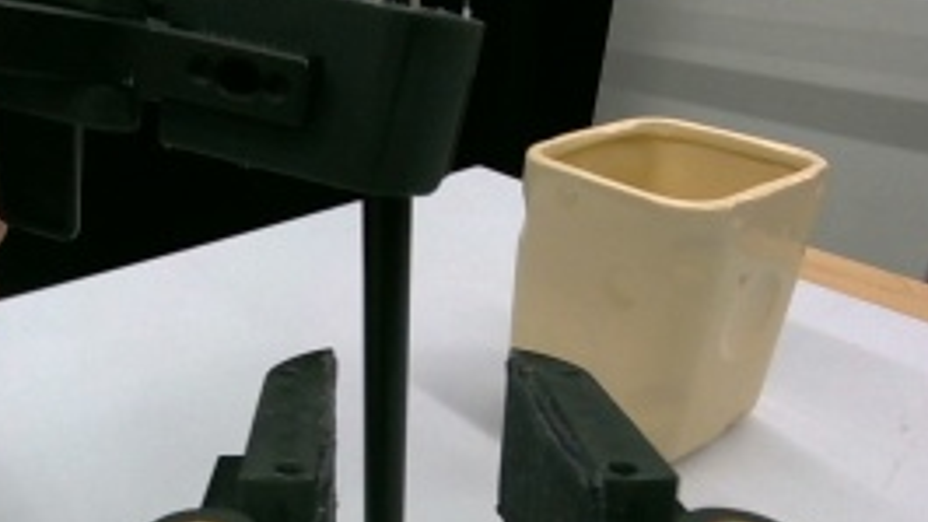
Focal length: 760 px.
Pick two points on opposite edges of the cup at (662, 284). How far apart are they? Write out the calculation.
Actual size ≈ 9.7 cm
Opposite edges: (521, 249), (783, 315)
Size in the image = √((783 − 521)² + (315 − 249)²) = 270 px
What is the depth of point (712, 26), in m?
1.398
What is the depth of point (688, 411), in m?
0.271
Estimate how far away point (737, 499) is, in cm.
27.8
